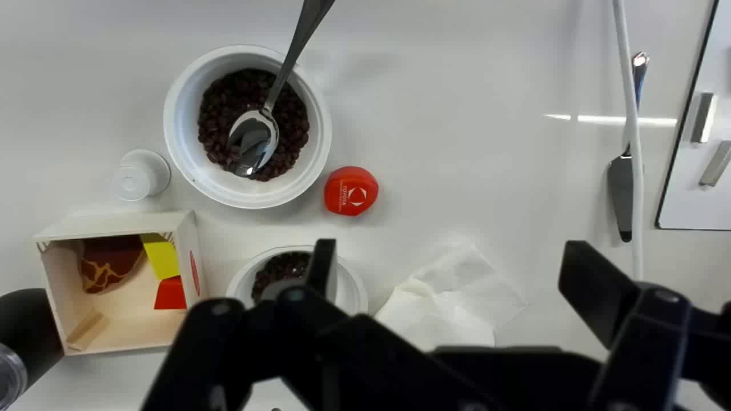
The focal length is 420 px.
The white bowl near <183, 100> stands 61 mm high.
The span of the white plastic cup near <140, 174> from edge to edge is 51 mm.
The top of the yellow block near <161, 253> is 45 mm above the table.
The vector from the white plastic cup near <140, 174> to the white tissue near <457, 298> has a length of 387 mm.
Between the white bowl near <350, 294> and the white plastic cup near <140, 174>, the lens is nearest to the white plastic cup.
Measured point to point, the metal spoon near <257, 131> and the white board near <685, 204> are 542 mm apart.
